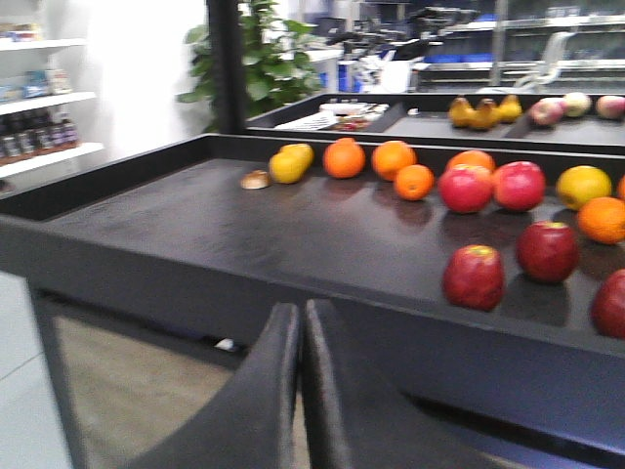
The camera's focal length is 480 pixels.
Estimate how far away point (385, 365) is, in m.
0.53
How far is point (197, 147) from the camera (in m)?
1.40
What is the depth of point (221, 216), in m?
0.97
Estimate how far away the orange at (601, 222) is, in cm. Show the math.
True size: about 7.0 cm
Endpoints: (601, 197), (601, 242)
Apparent size = 242 - 197 = 45 px
Distance = focal length * true size / apparent size = 480 * 7.0 / 45 = 74.7 cm
